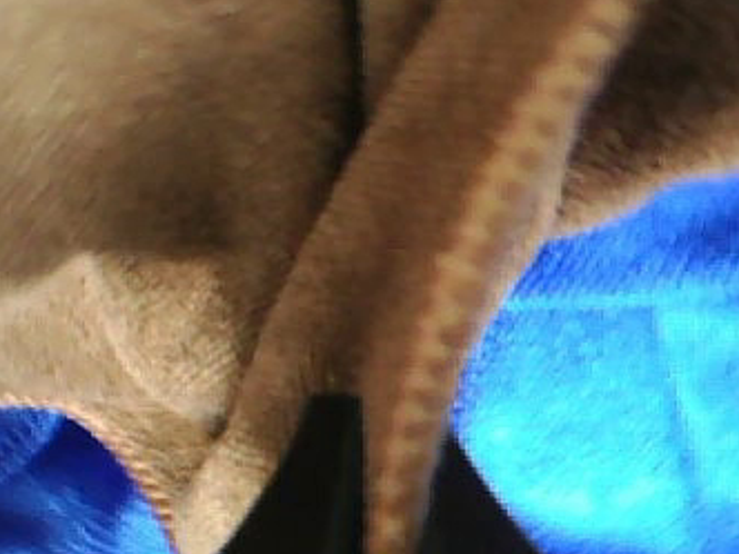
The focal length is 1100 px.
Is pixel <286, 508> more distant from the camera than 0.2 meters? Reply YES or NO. NO
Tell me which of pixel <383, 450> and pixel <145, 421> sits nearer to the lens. pixel <383, 450>
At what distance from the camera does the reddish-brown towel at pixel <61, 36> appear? about 0.135 meters
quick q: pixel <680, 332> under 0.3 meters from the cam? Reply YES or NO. YES
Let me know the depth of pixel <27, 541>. about 0.193 meters
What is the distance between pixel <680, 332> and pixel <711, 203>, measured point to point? about 0.019 meters
